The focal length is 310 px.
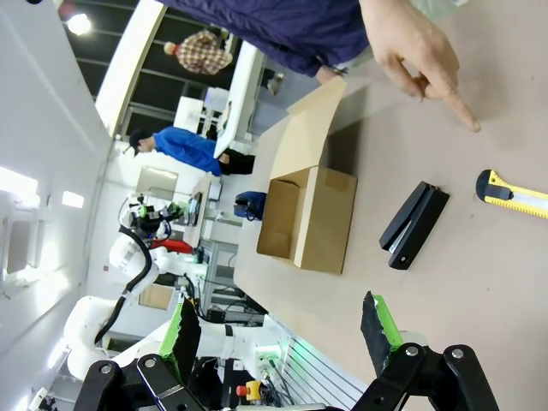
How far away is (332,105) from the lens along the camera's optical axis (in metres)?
0.565

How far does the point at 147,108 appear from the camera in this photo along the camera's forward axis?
19.144 feet

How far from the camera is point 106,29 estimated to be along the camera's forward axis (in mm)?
5154

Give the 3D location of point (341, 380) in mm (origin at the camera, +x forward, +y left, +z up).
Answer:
(667, -162, -404)

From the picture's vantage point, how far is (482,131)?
314 millimetres

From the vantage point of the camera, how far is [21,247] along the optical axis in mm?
2372

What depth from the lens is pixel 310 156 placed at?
57.2 centimetres

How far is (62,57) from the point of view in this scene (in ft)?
7.562

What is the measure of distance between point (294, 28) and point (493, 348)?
0.666 m

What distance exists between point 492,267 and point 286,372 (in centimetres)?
80.7

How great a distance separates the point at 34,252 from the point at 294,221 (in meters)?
3.337

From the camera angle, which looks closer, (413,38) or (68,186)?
(413,38)

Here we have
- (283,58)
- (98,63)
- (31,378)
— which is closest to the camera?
(283,58)

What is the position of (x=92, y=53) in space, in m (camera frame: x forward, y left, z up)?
(5.153, 3.829, 3.367)

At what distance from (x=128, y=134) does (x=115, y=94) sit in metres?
0.884

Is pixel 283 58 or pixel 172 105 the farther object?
pixel 172 105

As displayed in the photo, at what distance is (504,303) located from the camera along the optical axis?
25.0cm
